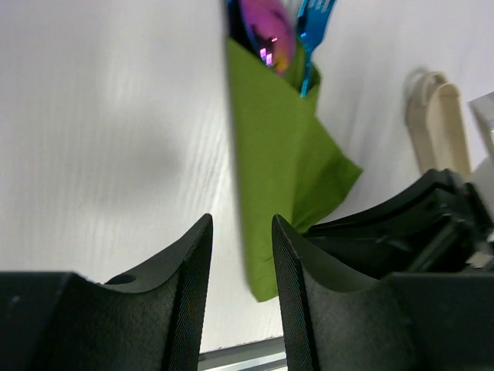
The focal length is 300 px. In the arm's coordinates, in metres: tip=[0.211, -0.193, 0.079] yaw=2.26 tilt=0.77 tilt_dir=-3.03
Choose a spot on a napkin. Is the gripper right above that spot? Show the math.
Napkin: pixel (296, 175)
Going straight down, the gripper lands at: (197, 193)
Offset right in the image ~ 0.067 m
Offset up in the image ~ 0.009 m
Image right, in the arm's axes = (cos(yaw), sin(yaw)) = (cos(2.26), sin(2.26)) = (-0.636, 0.772)
Image up, in the arm's axes = (-sin(yaw), cos(yaw)) = (-0.772, -0.636)
Move = offset right * image right + offset up * image up = 0.067 * (-0.636, 0.772) + 0.009 * (-0.772, -0.636) = (-0.050, 0.046) m
Goal = tip + move = (0.211, -0.193) + (-0.050, 0.046) = (0.161, -0.147) m
Distance to move = sqrt((-0.050)**2 + 0.046**2) = 0.068 m
Lined up (within 0.02 m)? 0.068 >= 0.02, so no
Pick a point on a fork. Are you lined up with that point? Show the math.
Fork: pixel (314, 11)
Going straight down, the gripper lands at: (197, 193)
Offset right in the image ~ 0.079 m
Offset up in the image ~ 0.118 m
Image right, in the arm's axes = (cos(yaw), sin(yaw)) = (cos(2.26), sin(2.26)) = (-0.636, 0.772)
Image up, in the arm's axes = (-sin(yaw), cos(yaw)) = (-0.772, -0.636)
Move = offset right * image right + offset up * image up = 0.079 * (-0.636, 0.772) + 0.118 * (-0.772, -0.636) = (-0.141, -0.014) m
Goal = tip + move = (0.211, -0.193) + (-0.141, -0.014) = (0.070, -0.207) m
Distance to move = sqrt((-0.141)**2 + (-0.014)**2) = 0.142 m
Lined up (within 0.02 m)? 0.142 >= 0.02, so no
